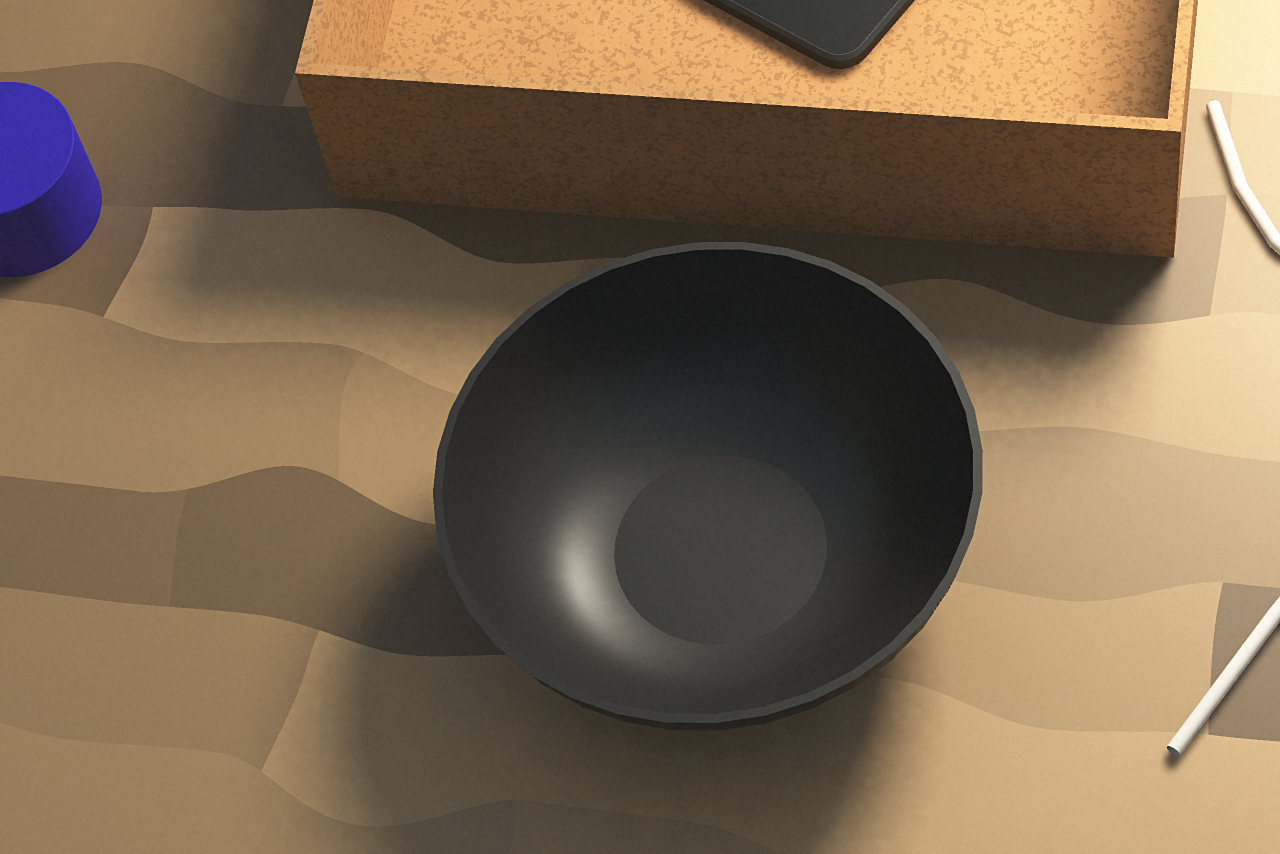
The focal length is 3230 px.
please estimate depth for the bowl @ [708, 485]
Report lengths in m. Leave out the unit.
1.088
From where this photo was taken, how far away is point [877, 94], in m? Leave out the unit.
1.163
Work out how far point [1157, 194] is from the camera's viewpoint. Report lengths in m. Leave out the unit.
1.087
What's the length of the vector from point [902, 588] to the bowl @ [708, 485], in m? Leave out the unit.
0.083
